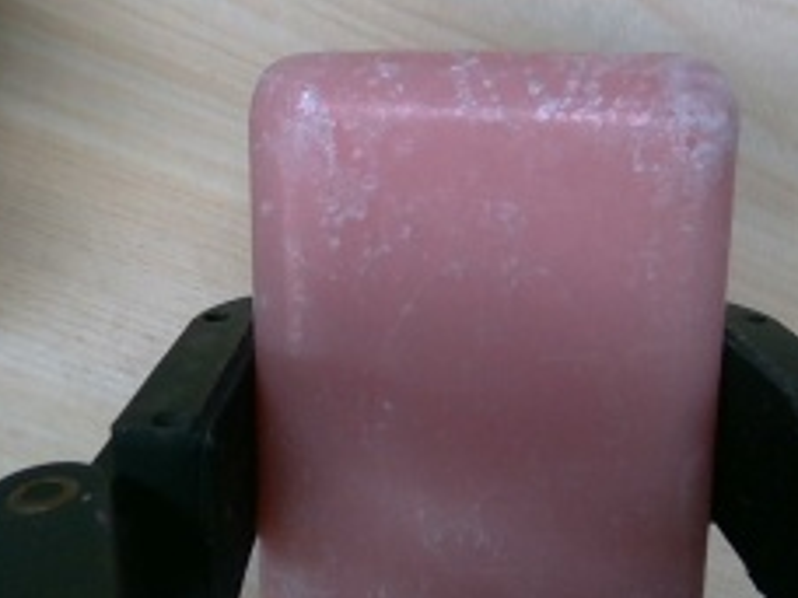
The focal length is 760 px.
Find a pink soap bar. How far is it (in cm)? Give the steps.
Pixel: (495, 190)
Edges: (260, 382), (715, 382)
Apparent span = 715 − 260 = 455 px
True span ≈ 4.9 cm
Depth = focal length × true span / apparent span = 760 × 4.9 / 455 = 8.2 cm
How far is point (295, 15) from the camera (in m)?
0.159
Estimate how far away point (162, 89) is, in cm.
16.3
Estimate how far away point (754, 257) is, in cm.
15.9
